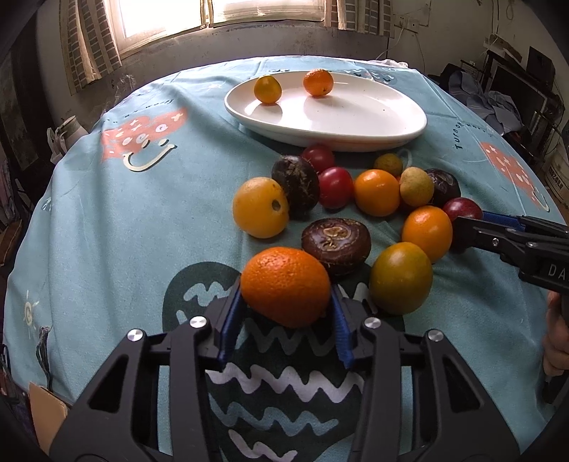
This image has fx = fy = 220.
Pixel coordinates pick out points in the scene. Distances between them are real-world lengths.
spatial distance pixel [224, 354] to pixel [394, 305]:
0.085 m
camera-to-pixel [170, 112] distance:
0.263 m
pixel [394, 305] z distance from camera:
0.099 m
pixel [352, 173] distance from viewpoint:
0.185 m
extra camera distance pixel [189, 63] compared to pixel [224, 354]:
0.699 m
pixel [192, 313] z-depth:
0.112 m
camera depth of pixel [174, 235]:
0.145 m
